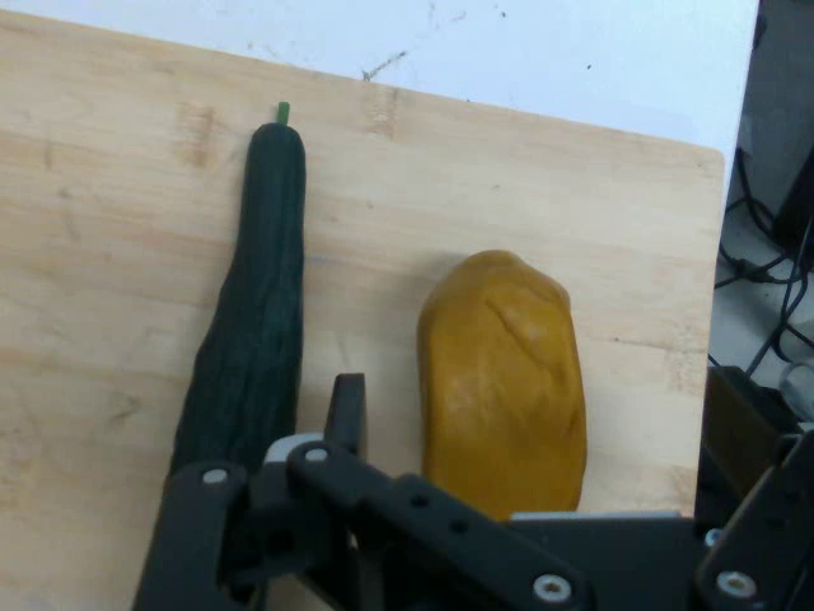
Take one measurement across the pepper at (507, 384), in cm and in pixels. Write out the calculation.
Real size ≈ 4.5 cm
Endpoints: (422, 388), (582, 382)
Size in pixels = sqrt((582 - 422)^2 + (388 - 382)^2) = 160 px
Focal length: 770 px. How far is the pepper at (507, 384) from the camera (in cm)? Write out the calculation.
Distance = focal length * real size / size in pixels = 770 * 4.5 / 160 = 21.7 cm
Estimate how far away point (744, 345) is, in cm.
91.0
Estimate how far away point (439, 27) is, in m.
0.314
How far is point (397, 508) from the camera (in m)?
0.113
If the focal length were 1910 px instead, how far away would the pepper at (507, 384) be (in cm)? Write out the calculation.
Distance = focal length * real size / size in pixels = 1910 * 4.5 / 160 = 53.7 cm
